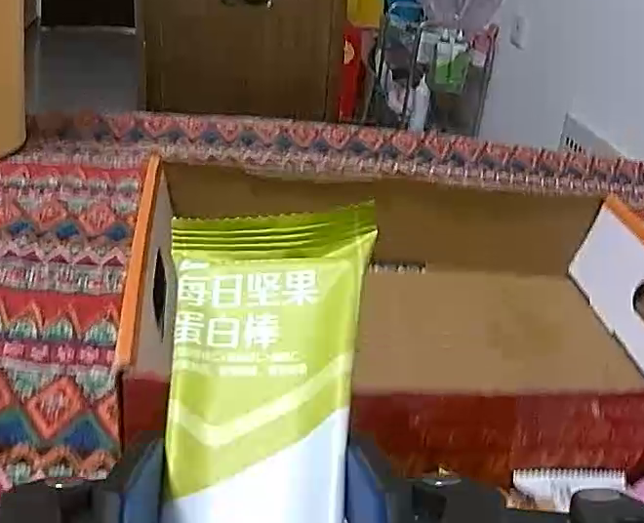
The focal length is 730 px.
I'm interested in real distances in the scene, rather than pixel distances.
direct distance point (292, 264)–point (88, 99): 3289 mm
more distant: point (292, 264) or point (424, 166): point (424, 166)
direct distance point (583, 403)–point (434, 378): 124 mm
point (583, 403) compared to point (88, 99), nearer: point (583, 403)
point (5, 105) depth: 584 mm
